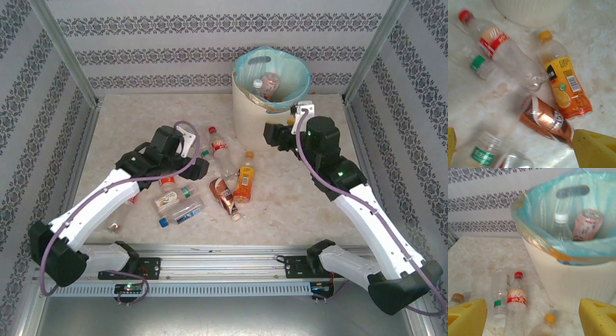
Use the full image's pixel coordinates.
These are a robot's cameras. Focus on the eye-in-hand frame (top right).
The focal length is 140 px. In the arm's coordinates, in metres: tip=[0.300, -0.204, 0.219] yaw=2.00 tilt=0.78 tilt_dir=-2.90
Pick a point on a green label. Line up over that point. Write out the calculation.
Green label: pixel (482, 154)
Where the gripper would land: (495, 130)
Gap right in the image ≈ -0.023 m
Gap up in the image ≈ -0.037 m
Image right, in the arm's axes = (cos(yaw), sin(yaw)) = (cos(2.00), sin(2.00)) = (-0.416, 0.909)
Image up, in the arm's axes = (-sin(yaw), cos(yaw)) = (-0.909, -0.416)
Move = gap right * image right + gap up * image up = -0.023 * (-0.416, 0.909) + (-0.037) * (-0.909, -0.416) = (0.043, -0.006) m
Goal = tip + move = (0.300, -0.204) + (0.043, -0.006) = (0.343, -0.210) m
Length of the move = sqrt(0.043^2 + (-0.006)^2) = 0.043 m
Lined up before moving (within 0.02 m)? 0.043 >= 0.02, so no
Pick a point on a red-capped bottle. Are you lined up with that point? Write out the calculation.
Red-capped bottle: pixel (495, 38)
Where the gripper would land: (495, 130)
Gap right in the image ≈ -0.012 m
Gap up in the image ≈ 0.177 m
Image right, in the arm's axes = (cos(yaw), sin(yaw)) = (cos(2.00), sin(2.00)) = (-0.416, 0.909)
Image up, in the arm's axes = (-sin(yaw), cos(yaw)) = (-0.909, -0.416)
Move = gap right * image right + gap up * image up = -0.012 * (-0.416, 0.909) + 0.177 * (-0.909, -0.416) = (-0.156, -0.085) m
Goal = tip + move = (0.300, -0.204) + (-0.156, -0.085) = (0.144, -0.289) m
Length of the move = sqrt((-0.156)^2 + (-0.085)^2) = 0.178 m
Lined up (within 0.02 m)? 0.178 >= 0.02, so no
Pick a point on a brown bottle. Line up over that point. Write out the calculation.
Brown bottle: pixel (545, 120)
Where the gripper would land: (495, 130)
Gap right in the image ≈ 0.084 m
Gap up in the image ≈ 0.019 m
Image right, in the arm's axes = (cos(yaw), sin(yaw)) = (cos(2.00), sin(2.00)) = (-0.416, 0.909)
Image up, in the arm's axes = (-sin(yaw), cos(yaw)) = (-0.909, -0.416)
Move = gap right * image right + gap up * image up = 0.084 * (-0.416, 0.909) + 0.019 * (-0.909, -0.416) = (-0.052, 0.068) m
Goal = tip + move = (0.300, -0.204) + (-0.052, 0.068) = (0.248, -0.136) m
Length of the move = sqrt((-0.052)^2 + 0.068^2) = 0.086 m
Lined up before moving (within 0.02 m)? 0.086 >= 0.02, so no
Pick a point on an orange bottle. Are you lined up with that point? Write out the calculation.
Orange bottle: pixel (566, 85)
Where the gripper would land: (495, 130)
Gap right in the image ≈ 0.133 m
Gap up in the image ≈ 0.087 m
Image right, in the arm's axes = (cos(yaw), sin(yaw)) = (cos(2.00), sin(2.00)) = (-0.416, 0.909)
Image up, in the arm's axes = (-sin(yaw), cos(yaw)) = (-0.909, -0.416)
Move = gap right * image right + gap up * image up = 0.133 * (-0.416, 0.909) + 0.087 * (-0.909, -0.416) = (-0.134, 0.085) m
Goal = tip + move = (0.300, -0.204) + (-0.134, 0.085) = (0.166, -0.119) m
Length of the move = sqrt((-0.134)^2 + 0.085^2) = 0.159 m
Lined up (within 0.02 m)? 0.159 >= 0.02, so no
